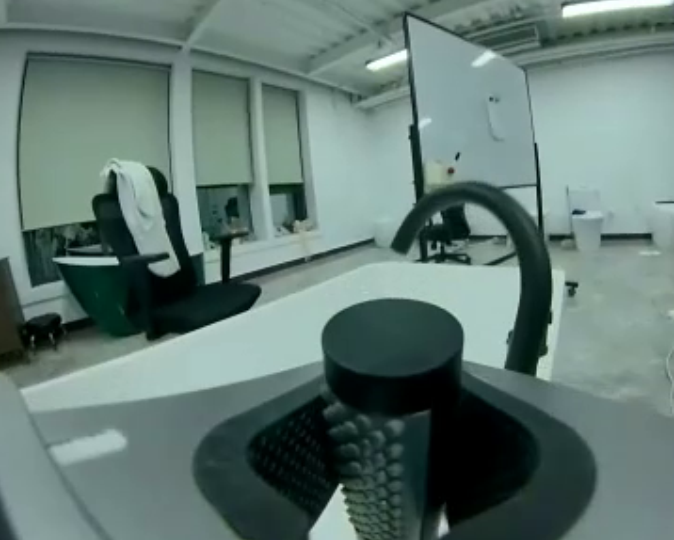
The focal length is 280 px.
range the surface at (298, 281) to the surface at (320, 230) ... 1.20 m
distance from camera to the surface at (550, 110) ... 2.62 m
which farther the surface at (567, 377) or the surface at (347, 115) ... The surface at (347, 115)
